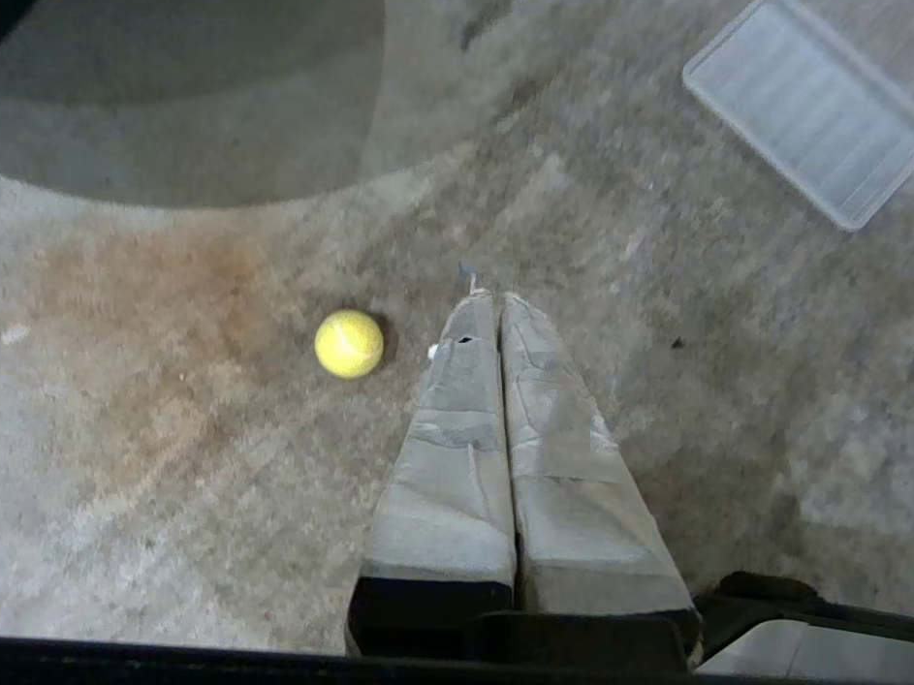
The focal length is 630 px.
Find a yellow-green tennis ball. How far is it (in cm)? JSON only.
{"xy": [346, 337], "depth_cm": 59.5}
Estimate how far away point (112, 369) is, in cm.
63.4
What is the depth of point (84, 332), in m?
0.64
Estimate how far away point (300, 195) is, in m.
0.68
